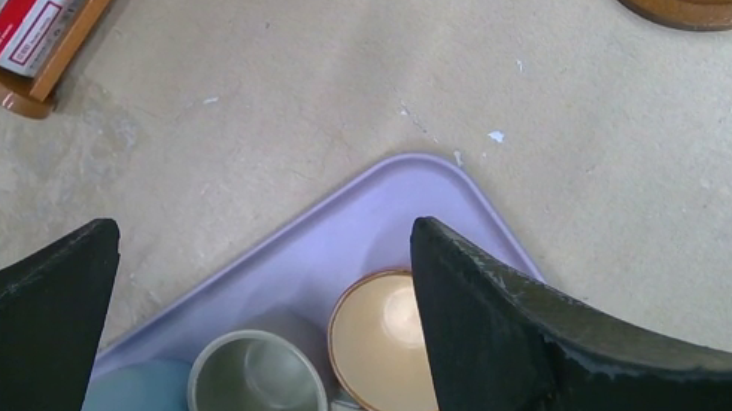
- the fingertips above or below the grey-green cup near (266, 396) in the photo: Above
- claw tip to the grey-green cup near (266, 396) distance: 20 cm
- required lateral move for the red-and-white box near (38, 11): Left
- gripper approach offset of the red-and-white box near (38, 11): 19 cm
